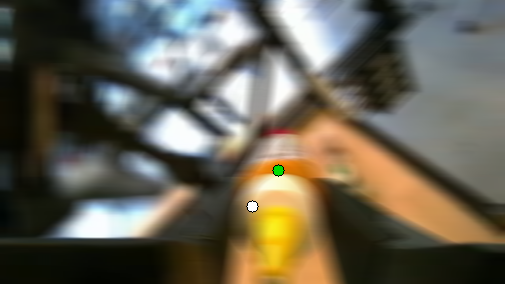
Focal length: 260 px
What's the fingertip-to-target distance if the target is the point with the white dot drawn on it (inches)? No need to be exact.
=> 1 inch
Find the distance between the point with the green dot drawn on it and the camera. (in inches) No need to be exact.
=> 4 inches
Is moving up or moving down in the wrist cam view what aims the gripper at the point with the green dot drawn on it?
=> up
